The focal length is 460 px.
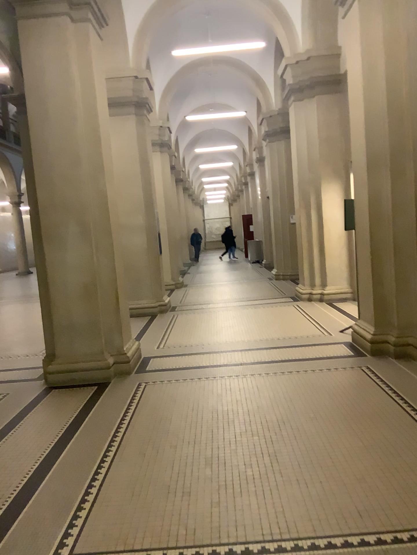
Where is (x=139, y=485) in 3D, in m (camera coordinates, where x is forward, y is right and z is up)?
(2.84, -0.42, -1.33)

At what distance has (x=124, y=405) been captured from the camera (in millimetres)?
4234

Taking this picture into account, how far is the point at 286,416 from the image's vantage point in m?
3.69

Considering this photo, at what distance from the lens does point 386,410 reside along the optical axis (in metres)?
3.66

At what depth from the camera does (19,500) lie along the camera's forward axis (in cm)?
277

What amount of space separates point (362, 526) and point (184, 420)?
5.80 ft

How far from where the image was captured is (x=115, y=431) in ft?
12.1

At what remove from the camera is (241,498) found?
8.60 feet

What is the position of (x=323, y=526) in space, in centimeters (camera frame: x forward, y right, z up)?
(234, 59, -130)

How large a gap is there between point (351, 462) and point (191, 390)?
1.90 m

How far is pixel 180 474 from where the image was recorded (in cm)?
293

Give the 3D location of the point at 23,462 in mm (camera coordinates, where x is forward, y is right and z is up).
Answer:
(3279, -1311, -1361)

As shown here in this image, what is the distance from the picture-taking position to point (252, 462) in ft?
9.91

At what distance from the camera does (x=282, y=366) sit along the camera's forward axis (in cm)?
496

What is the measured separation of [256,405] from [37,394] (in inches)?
89.0
